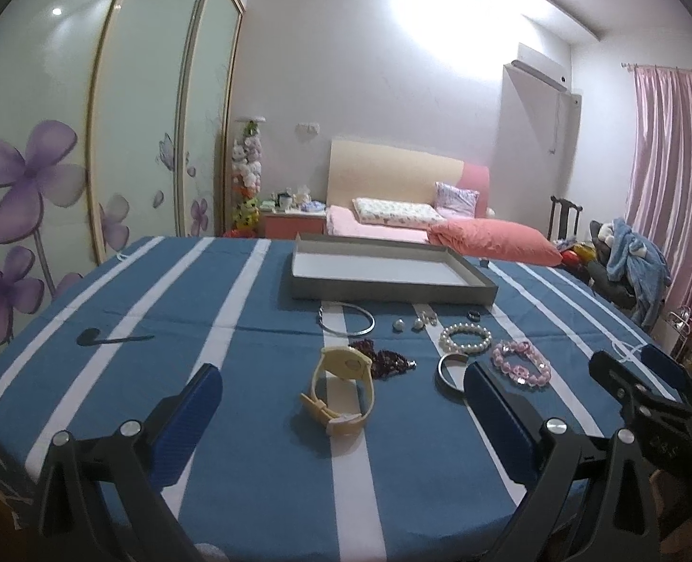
Point to a striped cloth. Write "NOT_FOUND" for anything that's not in the picture.
Answer: [260, 451]
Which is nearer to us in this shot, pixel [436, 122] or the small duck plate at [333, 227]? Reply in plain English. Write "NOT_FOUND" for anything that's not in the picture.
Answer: NOT_FOUND
Say which is nearer to the lens: pixel [481, 149] or pixel [340, 275]. Reply in plain English.
Answer: It's pixel [340, 275].
Taking 10 cm as the threshold, is pixel [205, 305] beyond it from the camera? Answer yes or no.
Answer: Yes
